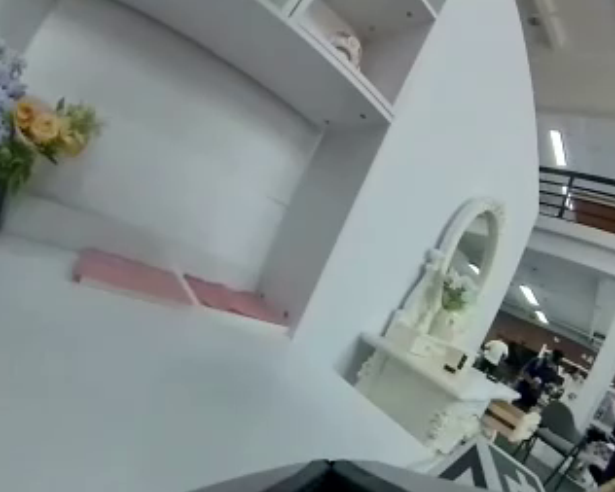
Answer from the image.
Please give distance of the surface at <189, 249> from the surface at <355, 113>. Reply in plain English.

My estimate is 18.7 inches.

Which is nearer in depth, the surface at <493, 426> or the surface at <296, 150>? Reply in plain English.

The surface at <296, 150> is closer to the camera.

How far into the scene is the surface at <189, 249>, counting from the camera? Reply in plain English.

26.1 inches from the camera.

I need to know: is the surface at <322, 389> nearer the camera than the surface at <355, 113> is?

Yes.

